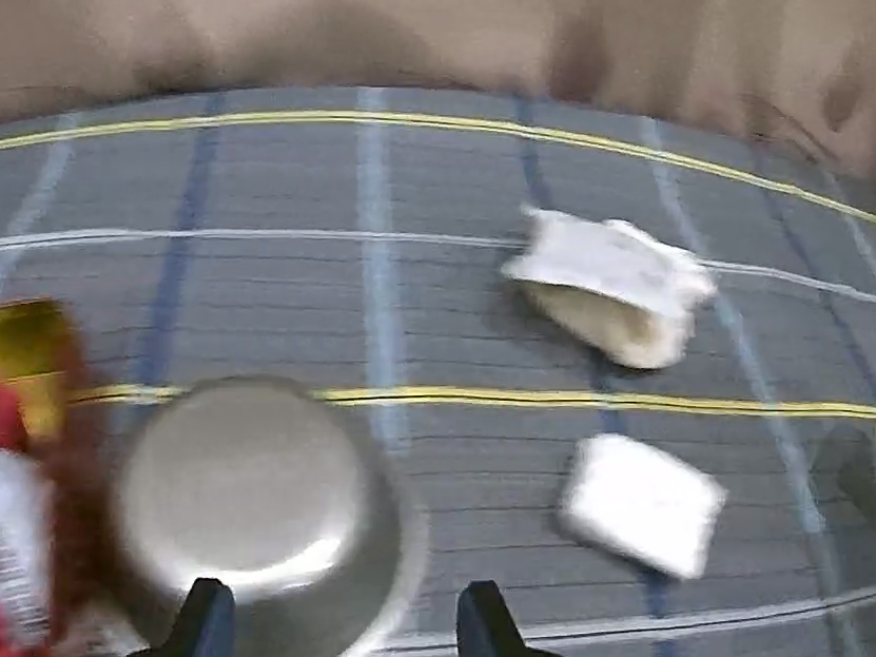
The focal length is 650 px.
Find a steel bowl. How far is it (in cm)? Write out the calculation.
Position in the image: (257, 485)
Edge pixels: (131, 614), (384, 460)
Size in the image = sqrt((384 - 131)^2 + (614 - 460)^2) = 296 px
Actual size ≈ 9.9 cm
Distance = focal length * actual size / size in the image = 650 * 9.9 / 296 = 21.7 cm
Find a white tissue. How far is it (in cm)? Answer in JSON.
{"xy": [631, 500], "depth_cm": 23.6}
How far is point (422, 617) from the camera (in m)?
0.220
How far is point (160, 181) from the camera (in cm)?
36.2
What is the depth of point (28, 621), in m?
0.189
